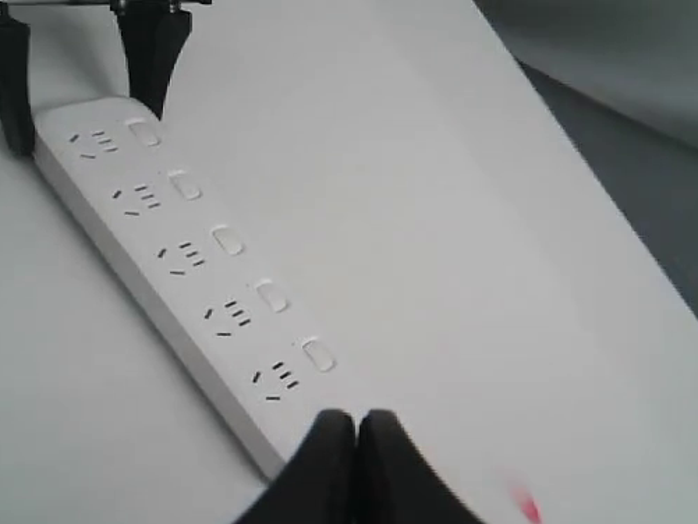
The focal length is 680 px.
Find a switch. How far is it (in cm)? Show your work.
Location: (315, 351)
Edge pixels: (307, 342), (330, 368)
Size in pixels = sqrt((330 - 307)^2 + (368 - 342)^2) = 35 px
Real size: about 1.9 cm
Distance = focal length * real size / size in pixels = 680 * 1.9 / 35 = 36.9 cm
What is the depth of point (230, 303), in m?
0.368
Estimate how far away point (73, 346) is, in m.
0.345
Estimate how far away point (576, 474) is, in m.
0.454
